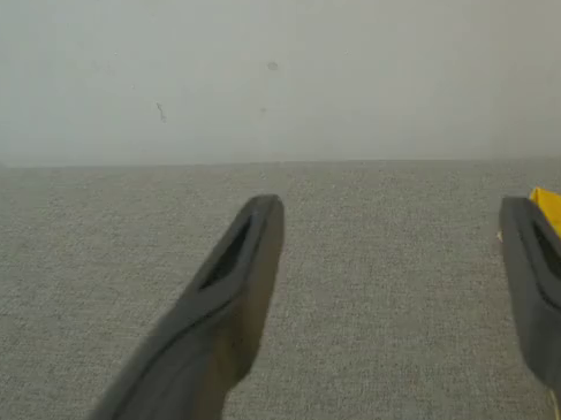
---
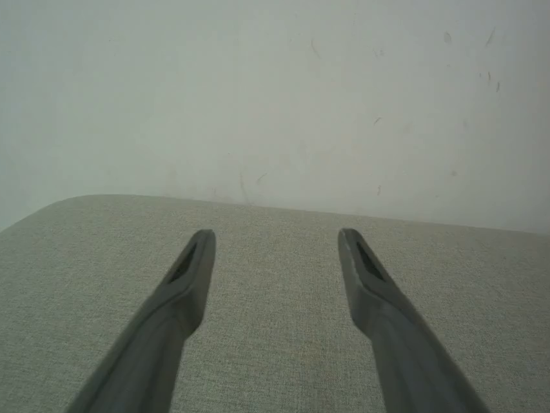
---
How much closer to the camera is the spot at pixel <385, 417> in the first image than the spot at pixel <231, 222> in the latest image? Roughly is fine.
202 mm
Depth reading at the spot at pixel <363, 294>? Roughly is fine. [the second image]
80 mm
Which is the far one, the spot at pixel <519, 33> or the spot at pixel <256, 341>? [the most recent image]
the spot at pixel <519, 33>
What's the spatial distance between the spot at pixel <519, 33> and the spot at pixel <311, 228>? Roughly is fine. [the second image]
433 mm
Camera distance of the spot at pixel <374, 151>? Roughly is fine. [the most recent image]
569 mm
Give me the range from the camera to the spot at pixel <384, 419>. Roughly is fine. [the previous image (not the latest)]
241 mm
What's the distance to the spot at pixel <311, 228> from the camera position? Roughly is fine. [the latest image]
433 mm
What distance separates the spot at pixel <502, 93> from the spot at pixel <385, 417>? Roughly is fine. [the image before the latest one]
380 mm
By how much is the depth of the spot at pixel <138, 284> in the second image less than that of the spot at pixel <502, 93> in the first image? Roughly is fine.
202 mm
